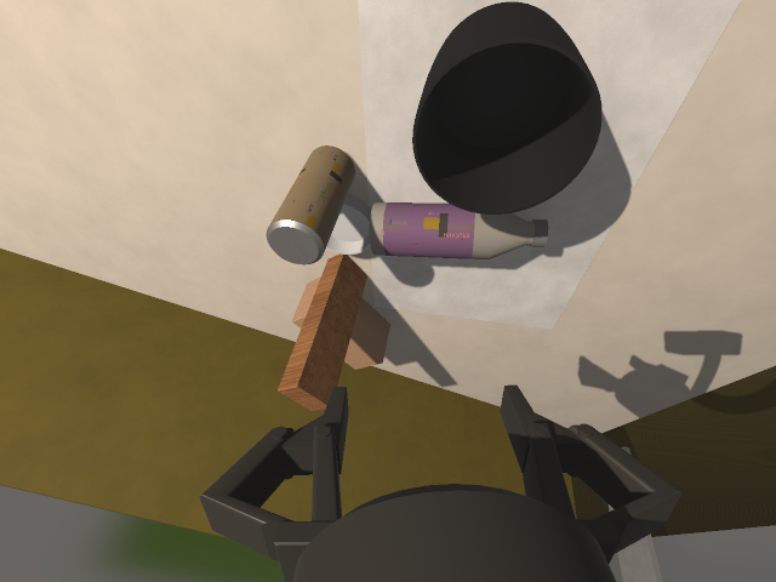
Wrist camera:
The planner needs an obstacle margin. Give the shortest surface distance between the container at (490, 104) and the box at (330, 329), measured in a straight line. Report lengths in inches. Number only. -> 8.4
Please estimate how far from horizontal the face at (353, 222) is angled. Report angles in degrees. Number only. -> 0
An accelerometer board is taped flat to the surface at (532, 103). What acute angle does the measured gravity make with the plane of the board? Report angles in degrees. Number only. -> 90
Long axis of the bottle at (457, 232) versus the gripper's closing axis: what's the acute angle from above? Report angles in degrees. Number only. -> 5
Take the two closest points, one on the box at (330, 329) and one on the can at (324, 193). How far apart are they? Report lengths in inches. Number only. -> 4.1
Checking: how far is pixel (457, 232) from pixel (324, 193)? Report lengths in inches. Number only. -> 5.6
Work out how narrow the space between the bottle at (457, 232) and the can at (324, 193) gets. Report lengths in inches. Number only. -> 1.2
